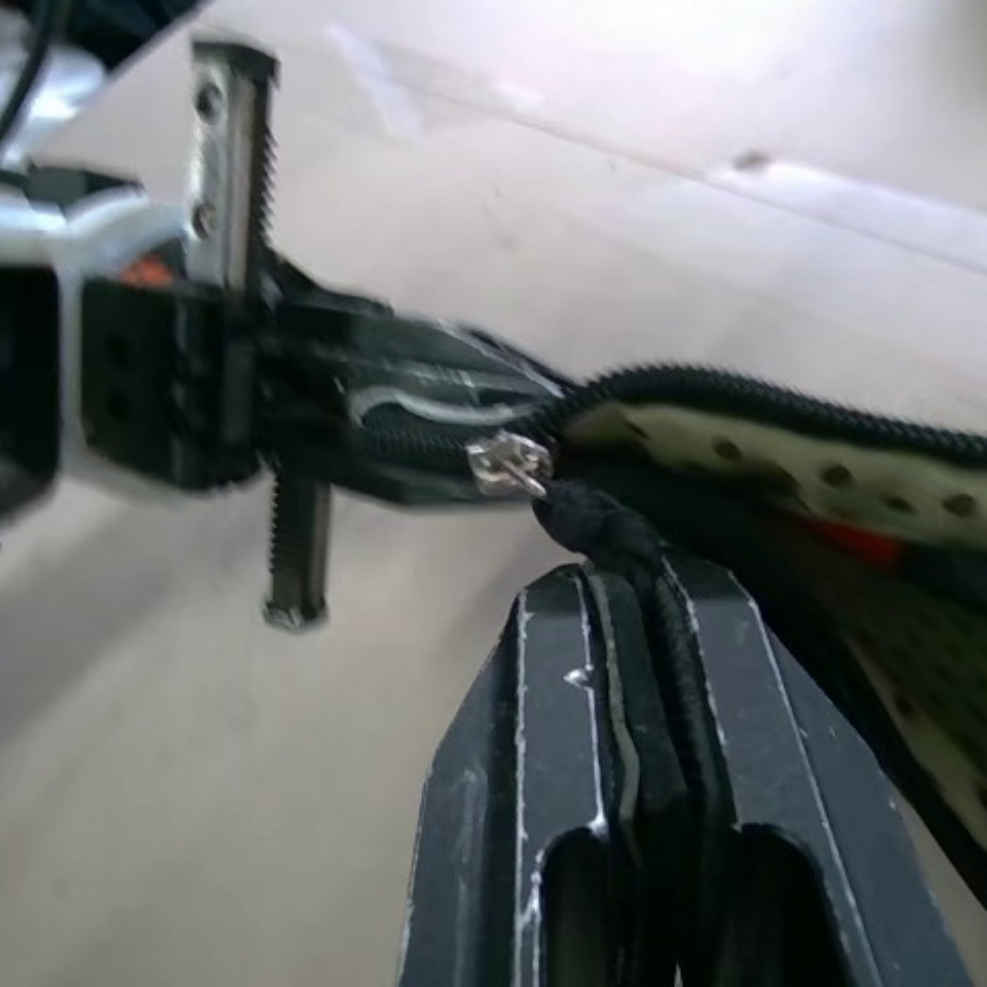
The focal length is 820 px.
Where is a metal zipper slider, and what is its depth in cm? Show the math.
Pixel: (510, 463)
Endpoints: (470, 461), (552, 468)
Span in the image = √((552 - 470)² + (468 - 461)²) = 82 px
True span ≈ 1.3 cm
Depth = focal length · true span / span in the image = 820 · 1.3 / 82 = 13.0 cm
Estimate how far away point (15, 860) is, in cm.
23.7
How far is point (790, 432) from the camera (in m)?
0.085
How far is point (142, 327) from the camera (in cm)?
12.8
